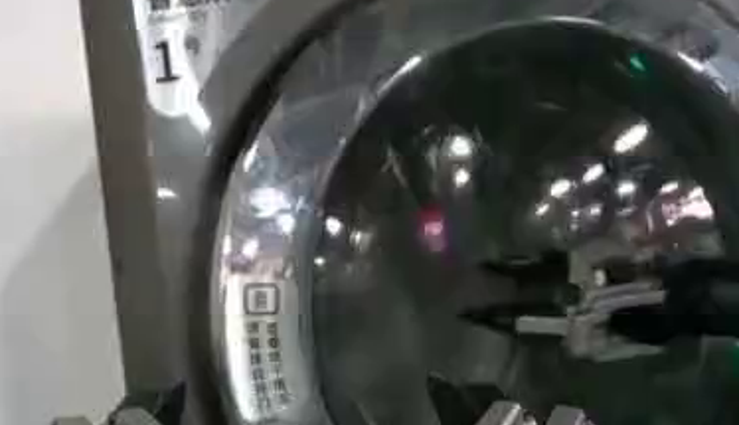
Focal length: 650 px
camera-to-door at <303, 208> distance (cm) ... 46
